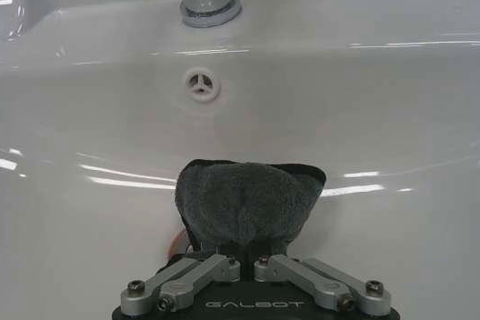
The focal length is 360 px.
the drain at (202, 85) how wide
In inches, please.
1.1 inches
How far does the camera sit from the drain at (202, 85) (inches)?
10.4 inches
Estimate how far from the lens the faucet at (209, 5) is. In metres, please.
0.259 metres
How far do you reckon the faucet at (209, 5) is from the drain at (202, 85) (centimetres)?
5.8 centimetres
